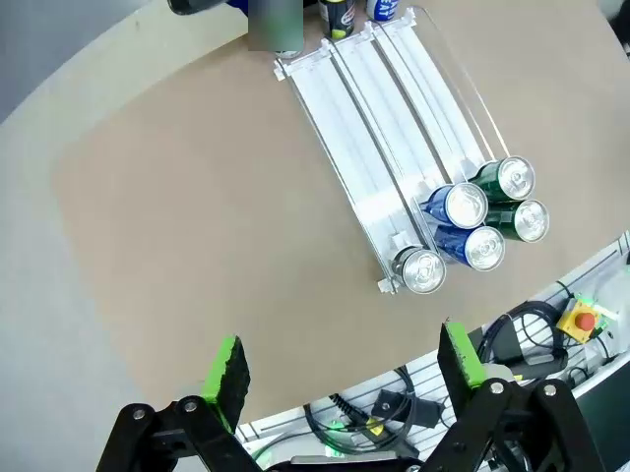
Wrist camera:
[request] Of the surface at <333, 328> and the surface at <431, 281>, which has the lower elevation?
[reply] surface at <333, 328>
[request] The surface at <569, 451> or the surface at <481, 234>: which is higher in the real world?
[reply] surface at <569, 451>
